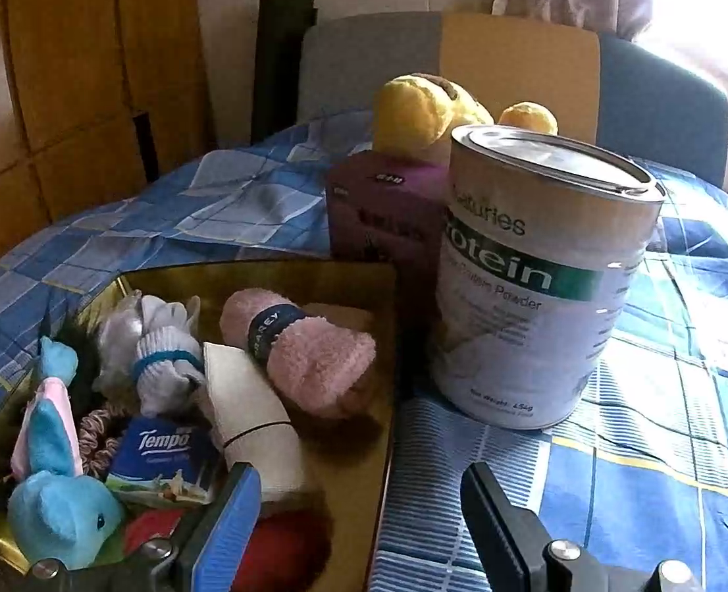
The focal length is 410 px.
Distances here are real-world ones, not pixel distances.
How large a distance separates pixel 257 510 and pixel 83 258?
57.8 cm

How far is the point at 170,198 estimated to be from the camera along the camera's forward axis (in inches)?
26.80

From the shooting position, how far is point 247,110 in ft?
4.296

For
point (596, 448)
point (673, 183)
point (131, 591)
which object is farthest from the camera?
point (673, 183)

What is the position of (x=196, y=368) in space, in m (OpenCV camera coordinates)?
(-0.110, 0.045, 0.247)

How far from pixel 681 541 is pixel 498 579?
0.207 m

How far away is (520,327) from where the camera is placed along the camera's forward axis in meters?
0.201

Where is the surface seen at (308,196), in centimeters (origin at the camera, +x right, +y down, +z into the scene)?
(-7.8, -14.4, 56.6)

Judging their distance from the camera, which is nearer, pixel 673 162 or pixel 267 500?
pixel 267 500

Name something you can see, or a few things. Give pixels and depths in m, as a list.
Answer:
- rolled pink towel (303, 351): 0.221 m
- blue plush toy (58, 515): 0.127 m
- white roll (254, 421): 0.194 m
- white protein tin (539, 276): 0.182 m
- yellow plush toy (428, 105): 0.255 m
- purple box (388, 217): 0.287 m

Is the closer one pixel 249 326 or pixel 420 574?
pixel 420 574

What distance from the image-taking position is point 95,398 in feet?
0.813

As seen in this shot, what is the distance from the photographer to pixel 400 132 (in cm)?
27.4

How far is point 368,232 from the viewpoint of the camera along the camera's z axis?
0.304m

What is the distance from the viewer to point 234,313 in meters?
0.264

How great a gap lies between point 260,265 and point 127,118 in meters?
1.043

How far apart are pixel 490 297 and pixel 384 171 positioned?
0.445 feet

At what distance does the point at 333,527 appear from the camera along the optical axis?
186 mm
